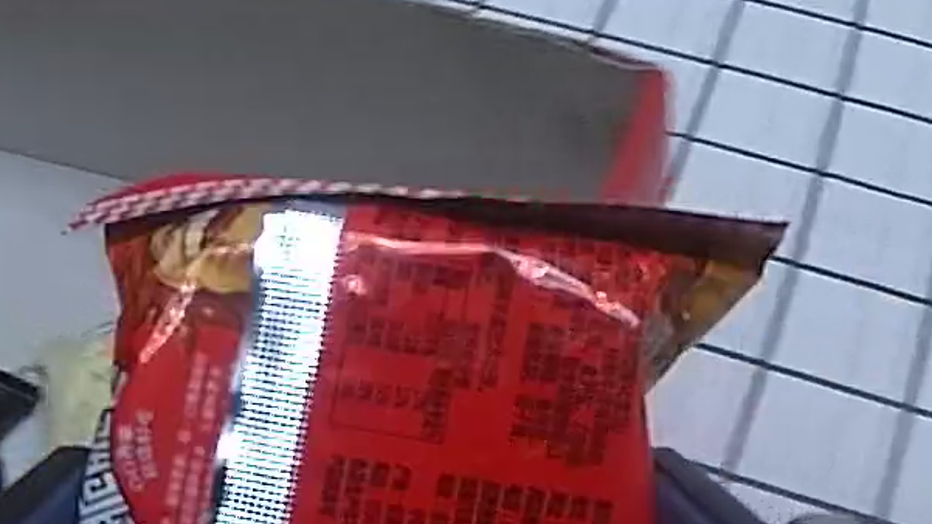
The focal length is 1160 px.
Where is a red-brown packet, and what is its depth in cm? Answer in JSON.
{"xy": [365, 512], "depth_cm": 12.5}
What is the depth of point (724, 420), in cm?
32.1
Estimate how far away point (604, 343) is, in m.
0.129
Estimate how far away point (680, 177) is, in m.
0.376
